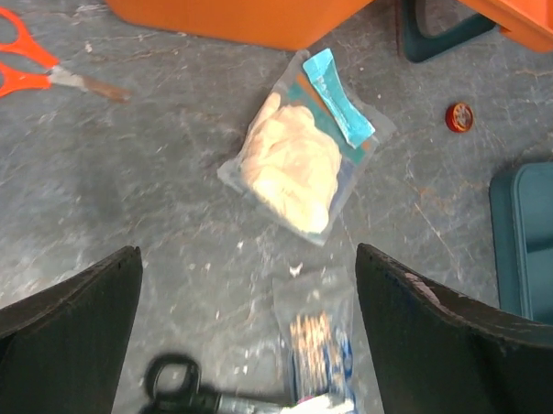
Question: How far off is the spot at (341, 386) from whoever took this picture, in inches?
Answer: 11.6 in

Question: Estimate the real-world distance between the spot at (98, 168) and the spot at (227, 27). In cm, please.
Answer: 11.9 cm

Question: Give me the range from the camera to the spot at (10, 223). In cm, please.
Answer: 21.1 cm

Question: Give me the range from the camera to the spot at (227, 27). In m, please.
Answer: 0.245 m

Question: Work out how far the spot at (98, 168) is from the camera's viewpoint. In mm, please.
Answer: 232 mm

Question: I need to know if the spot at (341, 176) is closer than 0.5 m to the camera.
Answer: yep

